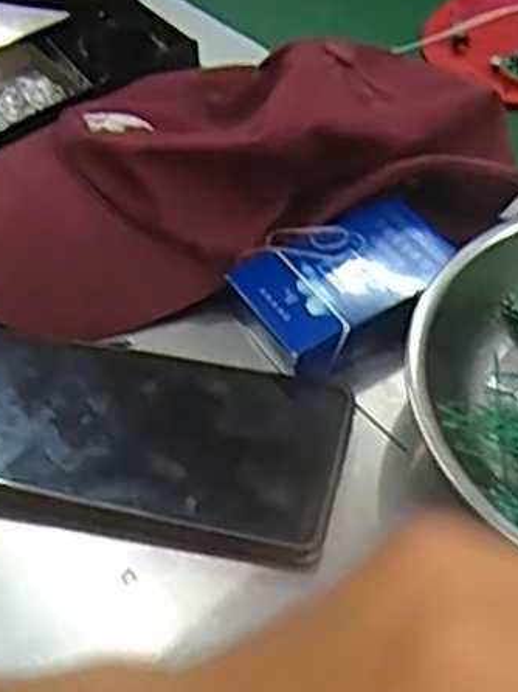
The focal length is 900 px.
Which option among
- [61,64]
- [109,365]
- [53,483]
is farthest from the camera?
[61,64]

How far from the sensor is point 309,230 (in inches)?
15.98

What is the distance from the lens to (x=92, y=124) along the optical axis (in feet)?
1.325

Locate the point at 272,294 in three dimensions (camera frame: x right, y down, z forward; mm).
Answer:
(5, -22, 384)

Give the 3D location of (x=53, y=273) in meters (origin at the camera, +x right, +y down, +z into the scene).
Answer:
(-0.095, -0.033, 0.411)

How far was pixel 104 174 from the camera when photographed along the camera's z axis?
0.397m

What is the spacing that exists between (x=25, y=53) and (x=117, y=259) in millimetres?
198

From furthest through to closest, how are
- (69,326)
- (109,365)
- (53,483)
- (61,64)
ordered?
(61,64)
(69,326)
(109,365)
(53,483)

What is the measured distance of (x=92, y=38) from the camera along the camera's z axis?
1.671ft

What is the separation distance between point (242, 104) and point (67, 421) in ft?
0.587

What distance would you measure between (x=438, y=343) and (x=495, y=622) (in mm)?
219

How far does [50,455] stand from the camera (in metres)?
0.348

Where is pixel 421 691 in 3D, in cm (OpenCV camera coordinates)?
(2.6, 5.6, 14.5)

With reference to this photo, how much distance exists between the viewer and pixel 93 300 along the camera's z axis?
41.4 cm

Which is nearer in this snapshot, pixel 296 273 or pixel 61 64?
pixel 296 273

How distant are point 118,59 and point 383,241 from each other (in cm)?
20.5

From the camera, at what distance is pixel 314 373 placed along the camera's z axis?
37.3 centimetres

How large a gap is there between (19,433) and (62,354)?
0.043 metres

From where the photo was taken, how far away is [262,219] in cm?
40.4

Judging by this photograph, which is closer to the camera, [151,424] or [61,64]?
[151,424]

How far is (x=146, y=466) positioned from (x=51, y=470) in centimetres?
3.7

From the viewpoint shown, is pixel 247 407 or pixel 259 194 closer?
pixel 247 407

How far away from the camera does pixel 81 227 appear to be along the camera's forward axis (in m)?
0.406
